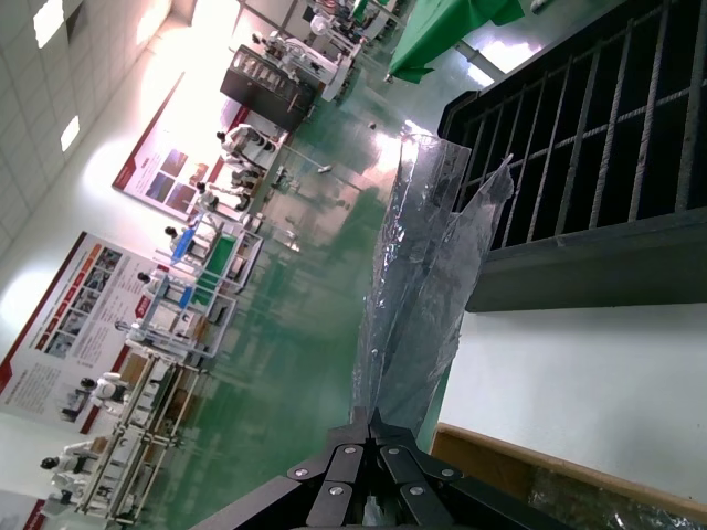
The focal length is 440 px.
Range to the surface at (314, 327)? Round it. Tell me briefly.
12 feet or so.
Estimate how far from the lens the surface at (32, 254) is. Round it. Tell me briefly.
The camera is 21 feet from the surface at (32, 254).
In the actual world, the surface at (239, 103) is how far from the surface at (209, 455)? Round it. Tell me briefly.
Best guess: 19 feet.
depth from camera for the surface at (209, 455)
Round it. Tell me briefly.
Looks like 15 feet.
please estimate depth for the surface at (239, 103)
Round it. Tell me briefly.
Estimated at 25 feet.
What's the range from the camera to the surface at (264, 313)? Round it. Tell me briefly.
17 feet from the camera.
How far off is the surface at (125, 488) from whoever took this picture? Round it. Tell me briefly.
About 18 feet.
